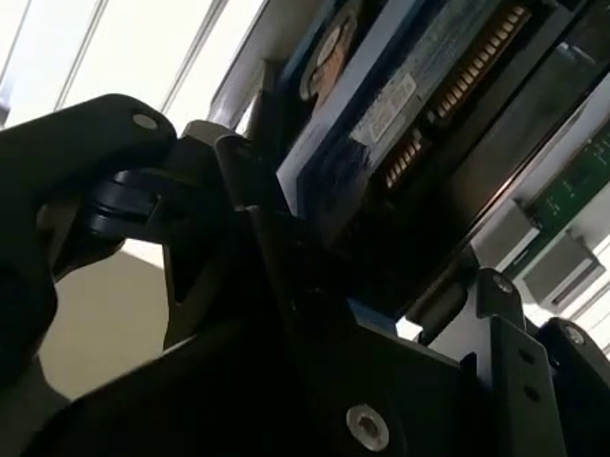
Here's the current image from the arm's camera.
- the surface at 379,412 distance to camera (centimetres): 6.7
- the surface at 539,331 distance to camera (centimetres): 11.3
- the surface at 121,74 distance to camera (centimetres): 23.1
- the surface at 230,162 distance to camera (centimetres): 10.6
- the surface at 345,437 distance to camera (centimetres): 6.2
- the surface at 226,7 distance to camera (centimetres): 21.6
